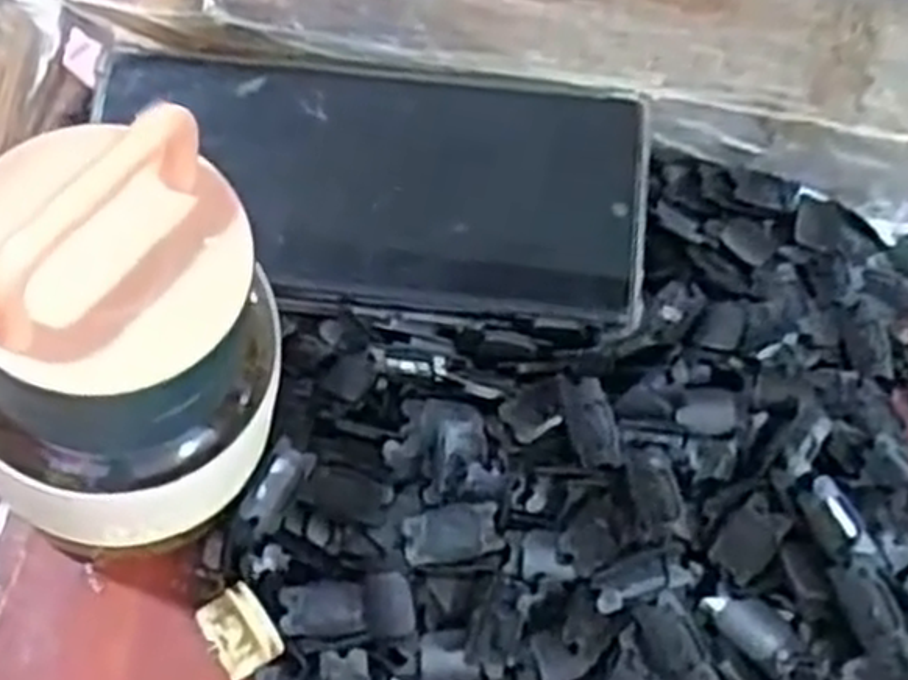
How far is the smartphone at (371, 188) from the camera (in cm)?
33.4
